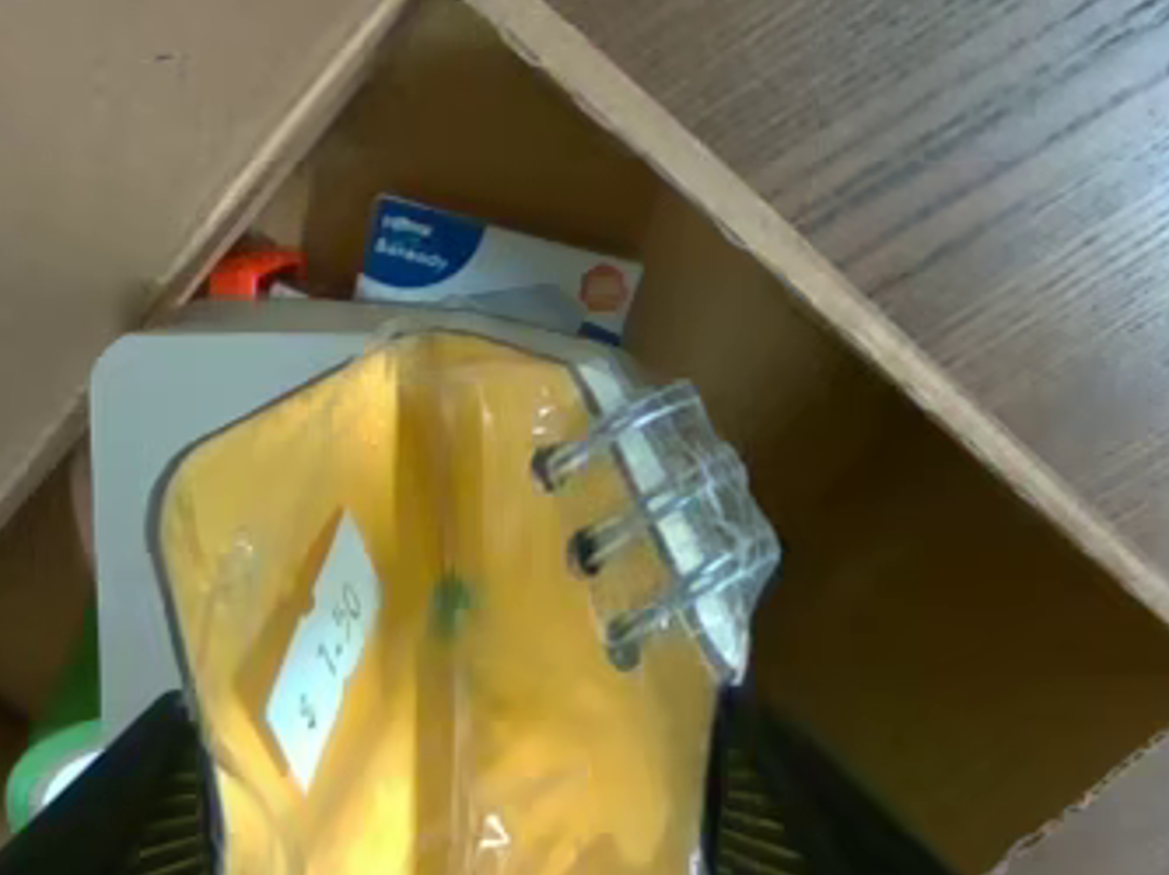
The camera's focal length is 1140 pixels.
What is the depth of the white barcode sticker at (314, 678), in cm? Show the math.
Physical size ~ 1.7 cm
Opposite edges: (284, 755), (366, 547)
Size in pixels = sqrt((366 - 284)**2 + (755 - 547)**2) = 224 px
Depth = focal length * physical size / size in pixels = 1140 * 1.7 / 224 = 8.7 cm
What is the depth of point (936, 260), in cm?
23.1
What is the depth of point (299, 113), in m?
0.119
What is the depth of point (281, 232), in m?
0.221
